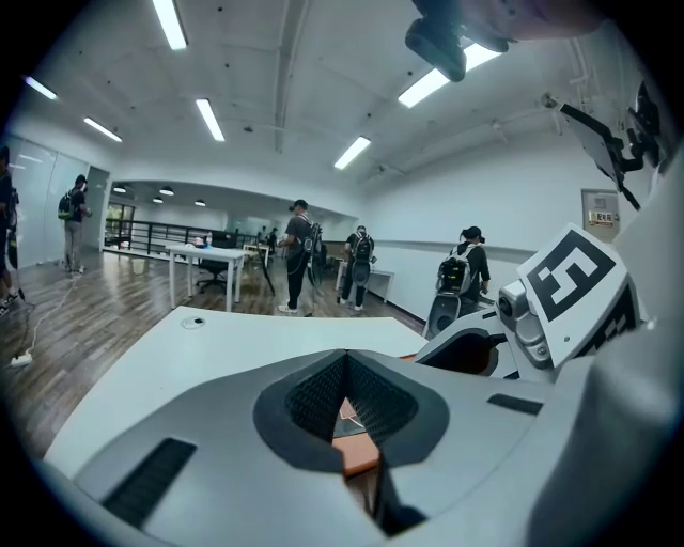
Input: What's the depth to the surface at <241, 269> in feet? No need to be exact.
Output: 7 ft
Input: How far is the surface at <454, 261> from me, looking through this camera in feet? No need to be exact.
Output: 5 ft
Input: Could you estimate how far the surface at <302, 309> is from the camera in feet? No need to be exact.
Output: 8 ft
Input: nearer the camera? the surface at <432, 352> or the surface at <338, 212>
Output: the surface at <432, 352>
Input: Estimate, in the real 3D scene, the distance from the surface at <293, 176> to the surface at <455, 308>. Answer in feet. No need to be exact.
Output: 14 ft
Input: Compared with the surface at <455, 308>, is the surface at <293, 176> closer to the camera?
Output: no
